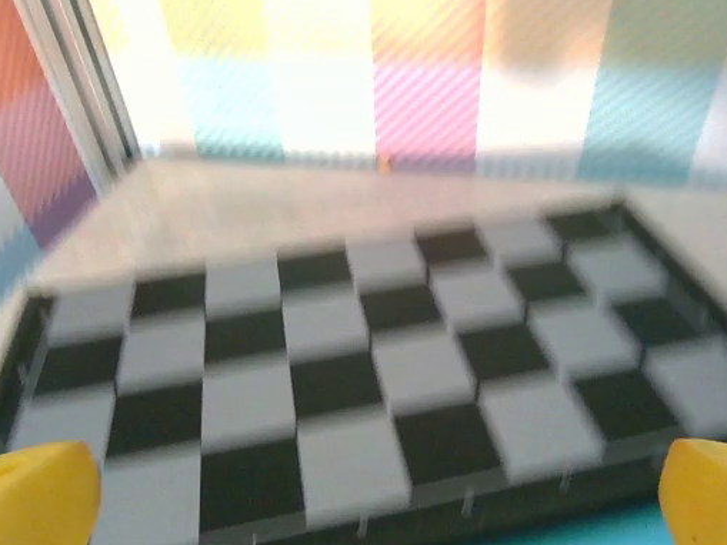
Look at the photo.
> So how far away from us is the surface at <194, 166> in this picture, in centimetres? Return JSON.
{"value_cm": 49.2}
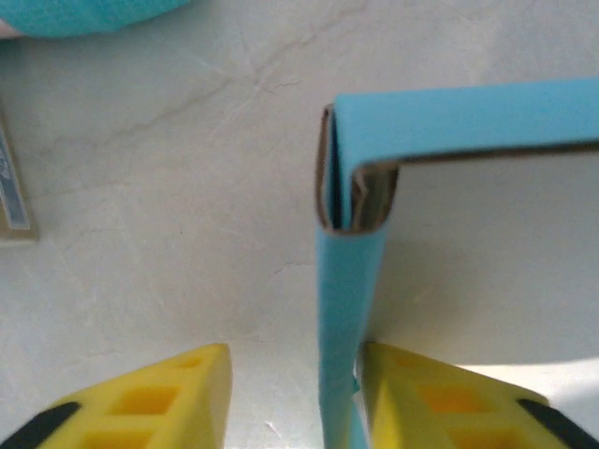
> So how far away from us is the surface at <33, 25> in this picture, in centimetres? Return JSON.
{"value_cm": 10.4}
